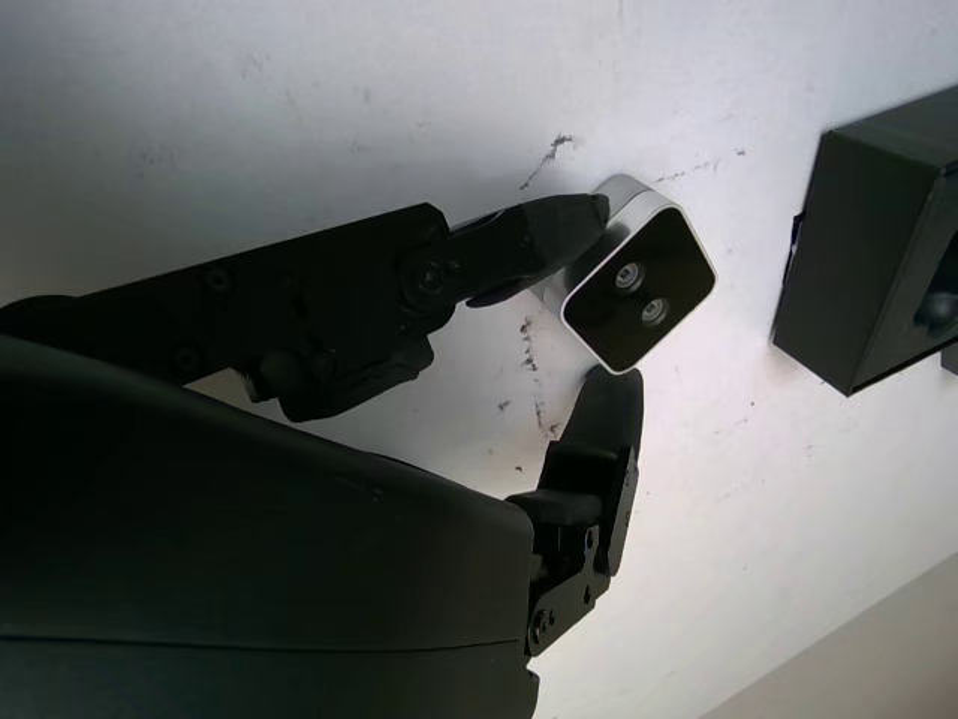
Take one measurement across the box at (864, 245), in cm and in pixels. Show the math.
True span ≈ 9.5 cm
Opposite edges: (864, 119), (864, 388)
Span in pixels = 388 - 119 = 269 px
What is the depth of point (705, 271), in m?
0.154
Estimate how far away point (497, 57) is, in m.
0.130
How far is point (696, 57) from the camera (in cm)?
15.1
